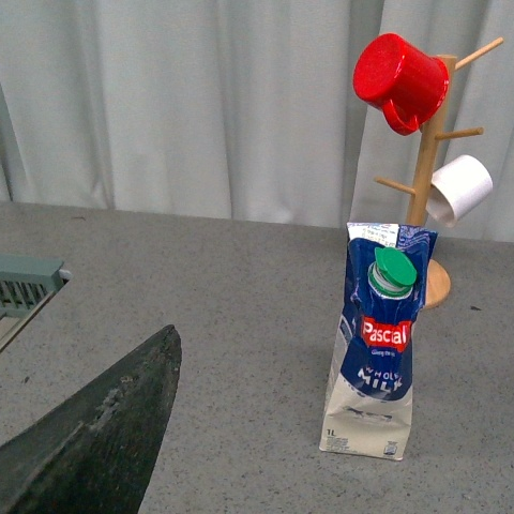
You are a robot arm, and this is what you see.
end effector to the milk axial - 135 millimetres
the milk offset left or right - Right: 30 millimetres
